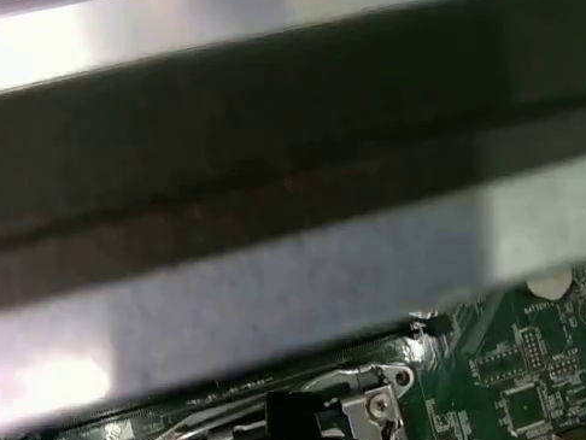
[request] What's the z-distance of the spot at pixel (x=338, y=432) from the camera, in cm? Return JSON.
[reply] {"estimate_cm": 16.9}
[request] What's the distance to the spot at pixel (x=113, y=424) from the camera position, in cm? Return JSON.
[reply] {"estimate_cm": 16.3}
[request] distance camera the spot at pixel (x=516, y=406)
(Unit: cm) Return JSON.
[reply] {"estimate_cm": 19.0}
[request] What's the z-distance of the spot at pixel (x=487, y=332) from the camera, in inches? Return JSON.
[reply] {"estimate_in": 7.5}
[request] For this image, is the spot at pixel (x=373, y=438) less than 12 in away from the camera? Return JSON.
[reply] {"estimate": true}
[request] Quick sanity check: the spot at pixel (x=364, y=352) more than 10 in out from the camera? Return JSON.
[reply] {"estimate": false}
